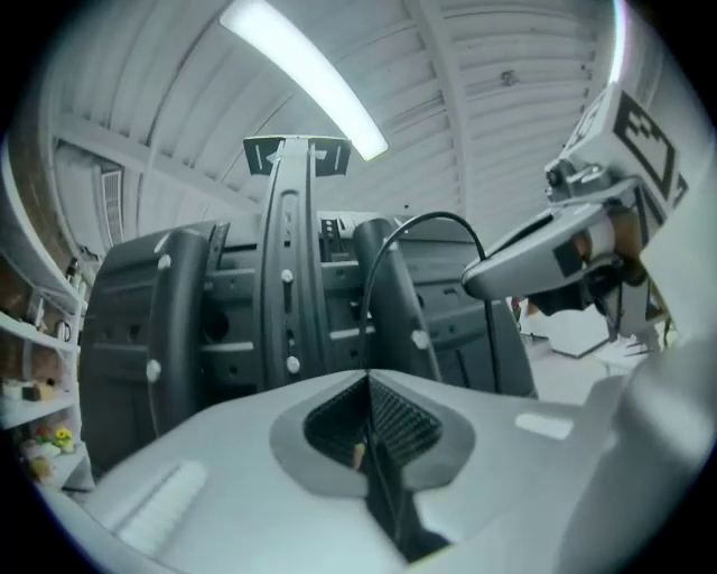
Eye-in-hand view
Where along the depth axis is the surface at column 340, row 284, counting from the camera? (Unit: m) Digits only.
0.181
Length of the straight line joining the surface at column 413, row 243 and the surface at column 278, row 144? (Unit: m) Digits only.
0.394
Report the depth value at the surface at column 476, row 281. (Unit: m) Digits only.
0.103
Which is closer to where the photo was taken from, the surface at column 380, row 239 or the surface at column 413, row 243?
surface at column 380, row 239
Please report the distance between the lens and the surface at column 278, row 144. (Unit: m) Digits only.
0.288
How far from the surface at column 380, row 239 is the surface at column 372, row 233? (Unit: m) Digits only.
0.011
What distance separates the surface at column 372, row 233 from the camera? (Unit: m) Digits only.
0.166
